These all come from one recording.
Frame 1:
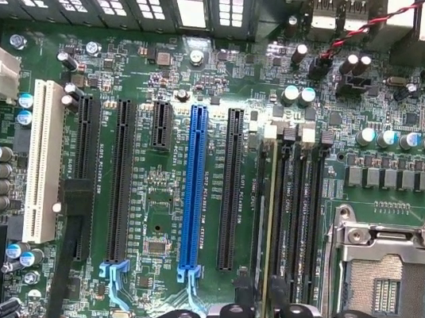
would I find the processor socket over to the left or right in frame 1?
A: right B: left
A
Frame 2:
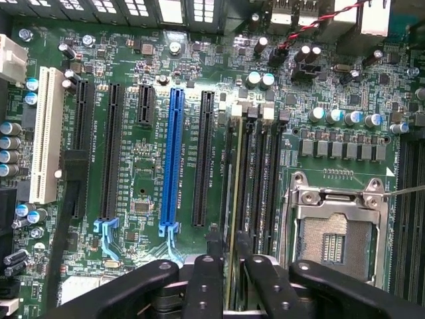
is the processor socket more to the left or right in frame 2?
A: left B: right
B
